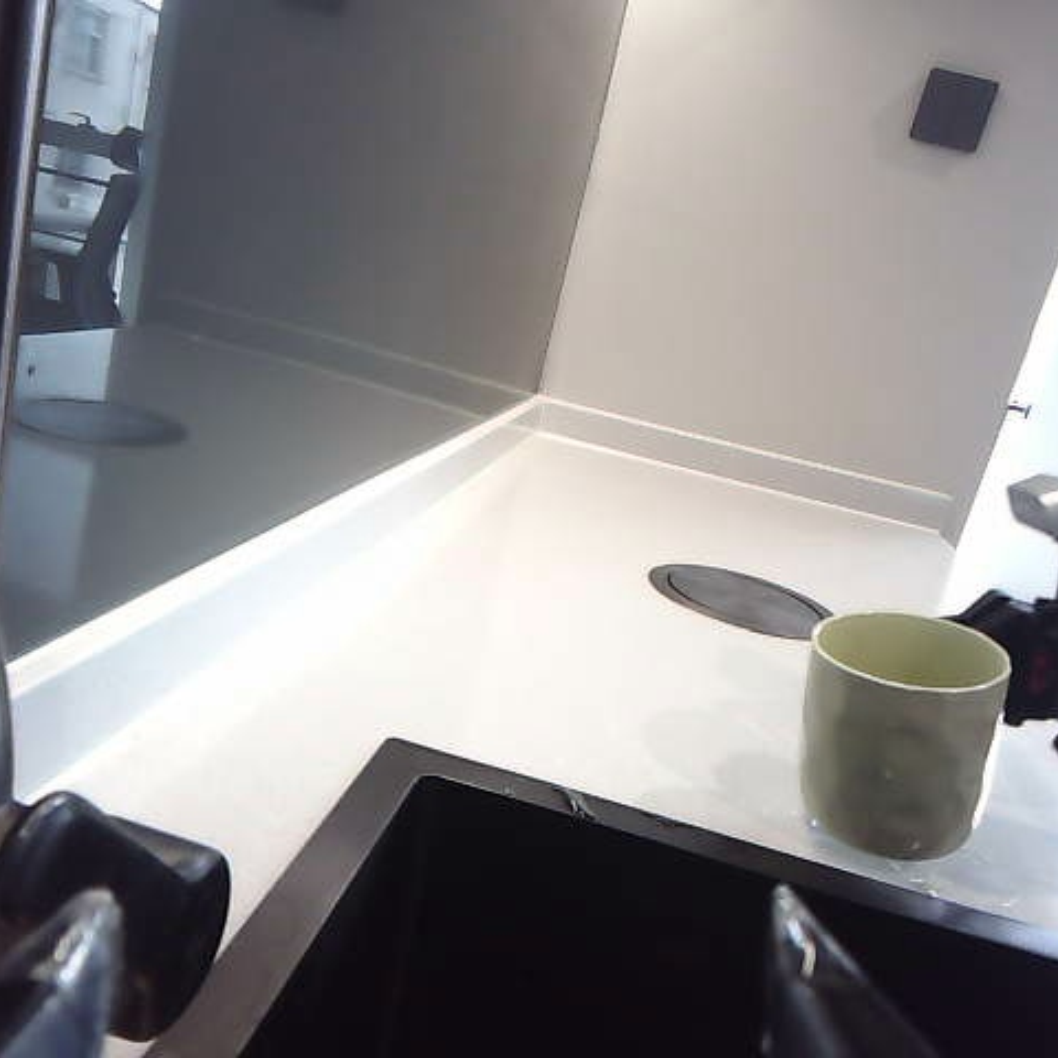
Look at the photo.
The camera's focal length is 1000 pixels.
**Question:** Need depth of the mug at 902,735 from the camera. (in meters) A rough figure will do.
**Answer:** 0.45 meters.

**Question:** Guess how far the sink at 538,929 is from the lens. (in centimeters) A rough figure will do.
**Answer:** 47 centimeters.

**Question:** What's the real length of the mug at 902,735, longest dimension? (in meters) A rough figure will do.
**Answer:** 0.12 meters.

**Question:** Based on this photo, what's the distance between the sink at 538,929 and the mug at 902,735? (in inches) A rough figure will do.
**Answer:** 7 inches.

